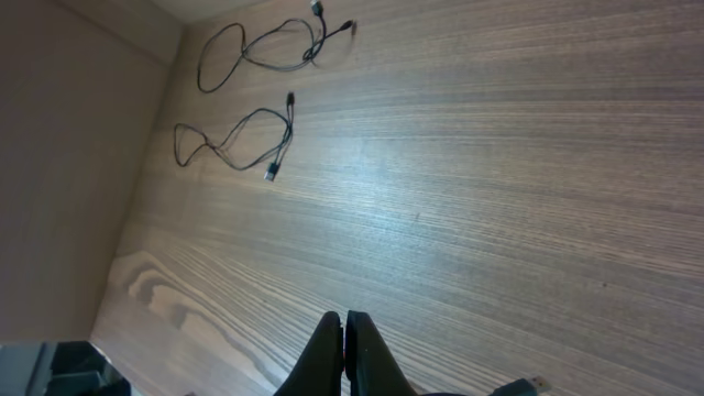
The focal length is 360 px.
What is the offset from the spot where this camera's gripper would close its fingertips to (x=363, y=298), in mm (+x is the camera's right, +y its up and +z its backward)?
(19, -90, -346)

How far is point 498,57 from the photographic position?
0.413 metres

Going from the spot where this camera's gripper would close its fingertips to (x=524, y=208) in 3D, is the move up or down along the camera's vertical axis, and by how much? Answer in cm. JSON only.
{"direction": "up", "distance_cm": 2.4}

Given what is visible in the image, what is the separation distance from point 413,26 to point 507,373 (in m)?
0.436

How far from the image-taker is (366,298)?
0.439 metres

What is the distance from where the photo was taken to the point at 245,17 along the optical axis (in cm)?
73.8

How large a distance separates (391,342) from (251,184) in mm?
348

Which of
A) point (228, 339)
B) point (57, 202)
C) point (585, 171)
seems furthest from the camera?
point (57, 202)

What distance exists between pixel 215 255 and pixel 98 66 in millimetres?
505

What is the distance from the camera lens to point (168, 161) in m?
0.783

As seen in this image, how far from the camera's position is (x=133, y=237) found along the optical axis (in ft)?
2.617

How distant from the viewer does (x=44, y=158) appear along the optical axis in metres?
0.709

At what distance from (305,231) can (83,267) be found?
604 millimetres

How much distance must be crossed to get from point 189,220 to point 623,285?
0.665 meters

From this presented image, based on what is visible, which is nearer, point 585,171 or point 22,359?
point 585,171

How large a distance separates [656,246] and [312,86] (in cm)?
47.7

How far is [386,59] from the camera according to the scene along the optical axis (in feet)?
1.652

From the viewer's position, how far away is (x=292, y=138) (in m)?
0.576

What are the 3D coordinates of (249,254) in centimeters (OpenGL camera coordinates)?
(-15.9, -9.2, -57.3)

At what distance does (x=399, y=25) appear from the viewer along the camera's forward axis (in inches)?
19.88

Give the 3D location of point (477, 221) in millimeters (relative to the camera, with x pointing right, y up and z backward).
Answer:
(140, -26, -385)

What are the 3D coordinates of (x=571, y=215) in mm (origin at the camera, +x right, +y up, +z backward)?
(213, -17, -337)

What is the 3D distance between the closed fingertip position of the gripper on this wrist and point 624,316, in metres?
0.318

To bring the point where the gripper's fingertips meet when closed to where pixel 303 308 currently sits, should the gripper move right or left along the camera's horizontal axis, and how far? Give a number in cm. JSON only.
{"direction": "left", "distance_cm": 6.2}

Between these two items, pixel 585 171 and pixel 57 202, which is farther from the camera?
pixel 57 202

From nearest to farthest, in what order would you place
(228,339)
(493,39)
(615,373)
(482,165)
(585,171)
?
(615,373) → (585,171) → (482,165) → (493,39) → (228,339)

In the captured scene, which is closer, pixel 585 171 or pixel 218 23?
pixel 585 171
